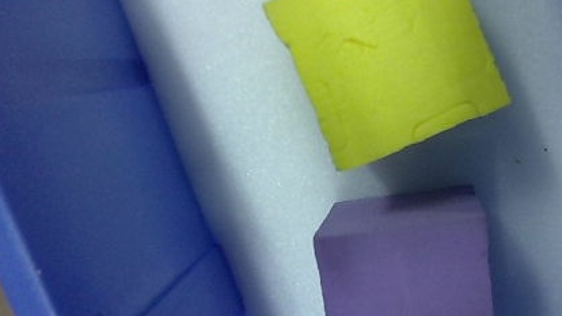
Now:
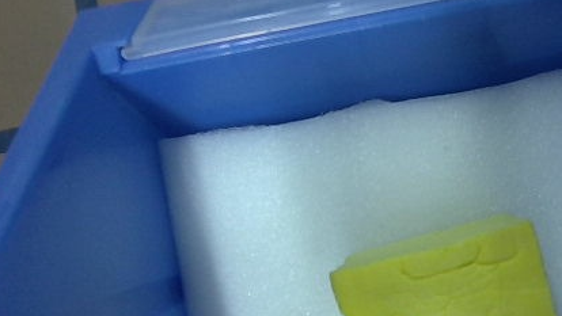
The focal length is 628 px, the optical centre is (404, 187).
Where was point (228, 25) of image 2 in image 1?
out of view
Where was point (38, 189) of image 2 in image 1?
out of view
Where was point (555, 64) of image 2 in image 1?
out of view
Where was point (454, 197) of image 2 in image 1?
out of view
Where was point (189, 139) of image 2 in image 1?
out of view
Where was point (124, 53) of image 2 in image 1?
out of view
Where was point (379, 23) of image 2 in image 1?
out of view
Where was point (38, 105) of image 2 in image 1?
out of view
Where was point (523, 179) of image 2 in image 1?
out of view
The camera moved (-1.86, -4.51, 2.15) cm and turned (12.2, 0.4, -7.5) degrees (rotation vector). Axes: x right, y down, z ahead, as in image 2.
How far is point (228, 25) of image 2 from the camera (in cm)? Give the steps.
Match in image 1: out of view, so can't triangulate
Depth ≈ 20.9 cm
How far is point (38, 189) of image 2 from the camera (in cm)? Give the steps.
Match in image 1: out of view, so can't triangulate
Depth ≈ 16.7 cm
